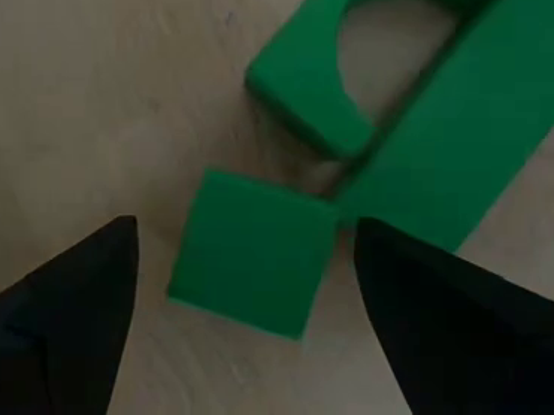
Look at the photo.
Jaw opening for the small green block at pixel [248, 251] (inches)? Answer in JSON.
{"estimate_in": 1.2}
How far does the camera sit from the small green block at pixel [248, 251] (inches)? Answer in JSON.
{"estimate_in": 4.0}
